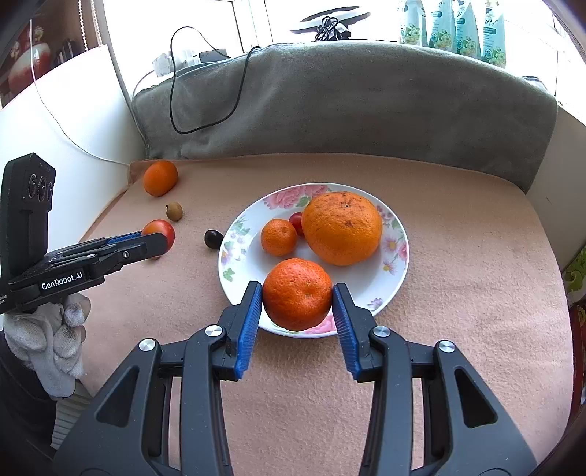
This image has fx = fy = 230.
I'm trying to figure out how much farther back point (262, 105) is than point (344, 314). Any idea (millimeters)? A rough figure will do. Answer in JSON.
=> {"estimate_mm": 201}
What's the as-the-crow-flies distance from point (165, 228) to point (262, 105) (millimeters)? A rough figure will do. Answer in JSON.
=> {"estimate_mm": 228}
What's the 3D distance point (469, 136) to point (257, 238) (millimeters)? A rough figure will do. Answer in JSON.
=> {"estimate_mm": 324}
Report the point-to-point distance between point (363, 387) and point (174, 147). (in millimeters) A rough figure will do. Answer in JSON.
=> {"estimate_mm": 543}
